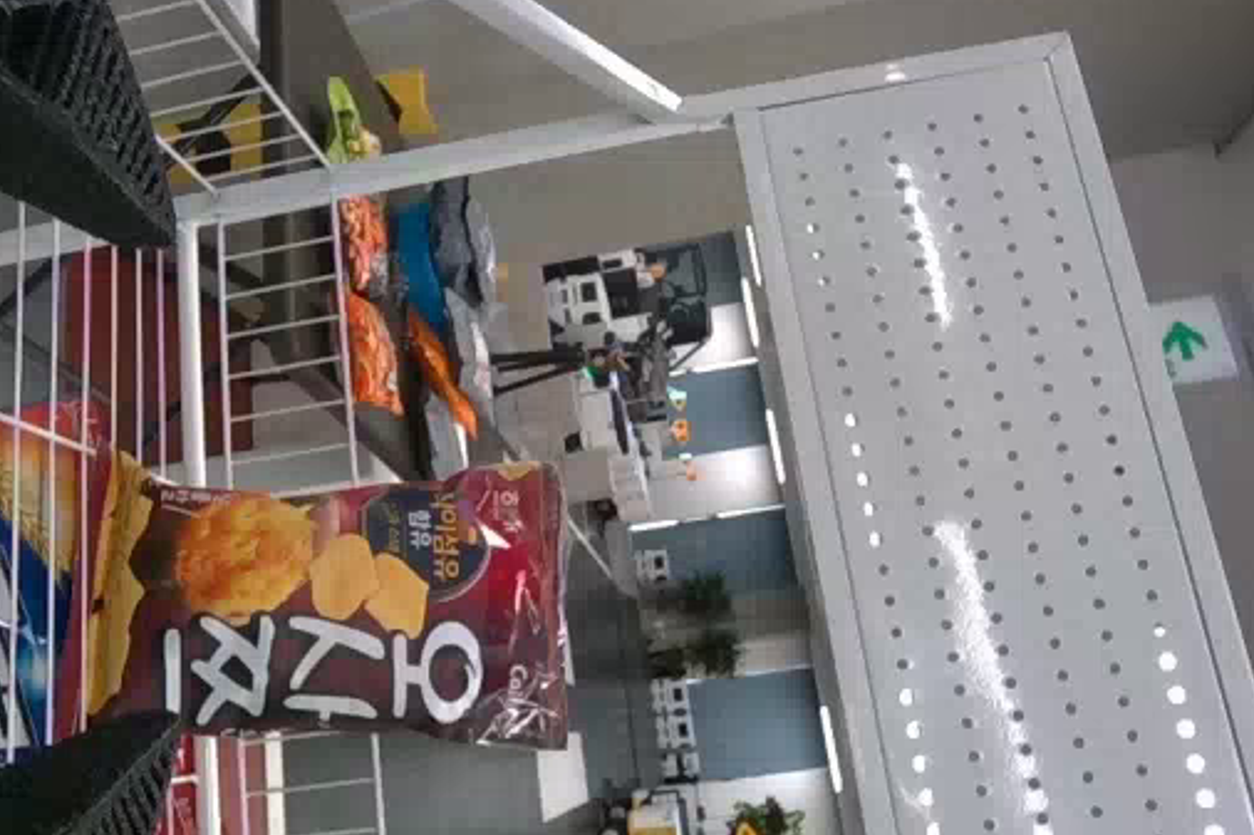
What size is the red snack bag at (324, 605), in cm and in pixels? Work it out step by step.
Physical size: about 21.5 cm
Edge pixels: (135, 605), (561, 605)
Size in the image = 561 - 135 = 426 px
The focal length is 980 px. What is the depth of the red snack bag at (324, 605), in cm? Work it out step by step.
Distance from the camera = focal length * physical size / size in the image = 980 * 21.5 / 426 = 49.5 cm
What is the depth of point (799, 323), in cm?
52.0
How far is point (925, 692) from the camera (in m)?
0.47
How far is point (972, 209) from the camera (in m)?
0.52
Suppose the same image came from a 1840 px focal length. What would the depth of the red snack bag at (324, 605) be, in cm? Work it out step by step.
Distance from the camera = focal length * physical size / size in the image = 1840 * 21.5 / 426 = 92.9 cm
